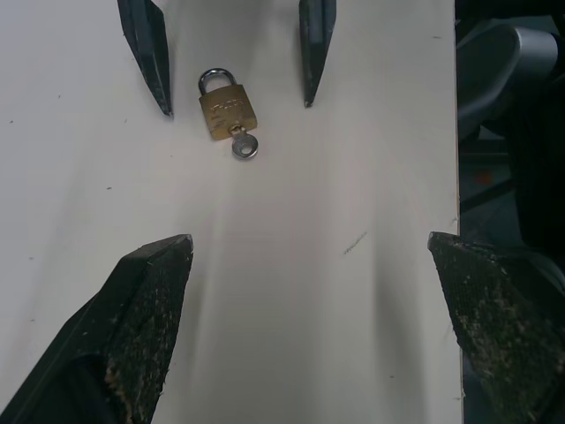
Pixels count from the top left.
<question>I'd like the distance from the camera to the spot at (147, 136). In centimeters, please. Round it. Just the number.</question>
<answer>17</answer>
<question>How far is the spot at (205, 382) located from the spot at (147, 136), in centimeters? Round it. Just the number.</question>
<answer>12</answer>
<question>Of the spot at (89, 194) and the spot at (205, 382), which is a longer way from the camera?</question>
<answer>spot at (89, 194)</answer>
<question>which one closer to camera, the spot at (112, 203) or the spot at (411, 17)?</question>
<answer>spot at (112, 203)</answer>
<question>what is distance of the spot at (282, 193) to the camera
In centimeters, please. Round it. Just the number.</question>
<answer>16</answer>
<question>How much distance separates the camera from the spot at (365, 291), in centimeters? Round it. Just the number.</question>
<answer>14</answer>
